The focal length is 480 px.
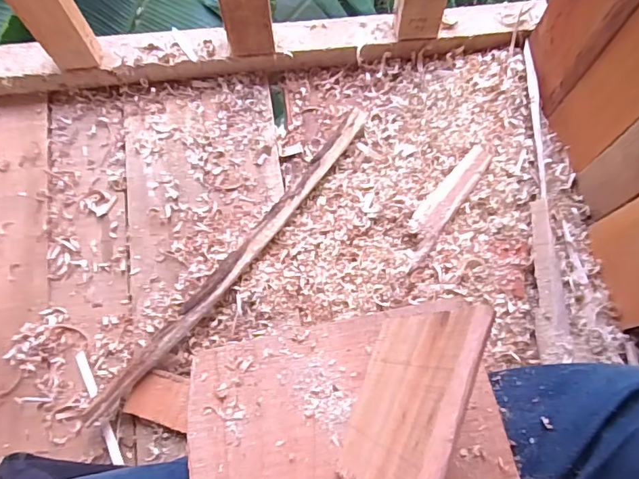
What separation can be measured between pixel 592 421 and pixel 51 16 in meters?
0.592

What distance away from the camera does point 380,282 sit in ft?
1.725

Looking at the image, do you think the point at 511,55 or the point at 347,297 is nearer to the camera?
the point at 347,297

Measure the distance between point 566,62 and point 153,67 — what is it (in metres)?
0.475

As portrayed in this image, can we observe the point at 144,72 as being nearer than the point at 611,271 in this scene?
No

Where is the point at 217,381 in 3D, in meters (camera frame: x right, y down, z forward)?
(-0.067, 0.094, 0.324)

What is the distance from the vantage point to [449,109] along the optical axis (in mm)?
594

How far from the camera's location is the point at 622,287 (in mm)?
480

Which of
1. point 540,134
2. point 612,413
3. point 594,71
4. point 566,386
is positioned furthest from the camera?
point 540,134

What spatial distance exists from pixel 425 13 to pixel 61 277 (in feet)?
1.658

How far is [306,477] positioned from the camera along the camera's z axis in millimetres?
300

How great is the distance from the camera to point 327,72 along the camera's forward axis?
24.30 inches

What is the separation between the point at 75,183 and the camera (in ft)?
1.870

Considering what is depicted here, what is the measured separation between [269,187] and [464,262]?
0.241 metres

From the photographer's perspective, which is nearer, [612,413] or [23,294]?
[612,413]

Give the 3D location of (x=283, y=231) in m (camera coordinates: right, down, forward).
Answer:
(-0.039, -0.009, 0.546)

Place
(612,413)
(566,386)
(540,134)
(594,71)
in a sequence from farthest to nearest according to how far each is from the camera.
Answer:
(540,134) > (594,71) > (566,386) > (612,413)

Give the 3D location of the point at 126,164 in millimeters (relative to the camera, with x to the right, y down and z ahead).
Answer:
(-224, -87, 577)

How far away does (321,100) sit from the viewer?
60.8 centimetres

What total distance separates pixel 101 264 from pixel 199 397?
28.7 cm

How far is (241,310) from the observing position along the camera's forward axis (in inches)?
20.37

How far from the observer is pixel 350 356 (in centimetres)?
32.6

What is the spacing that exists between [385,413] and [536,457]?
12.6 centimetres
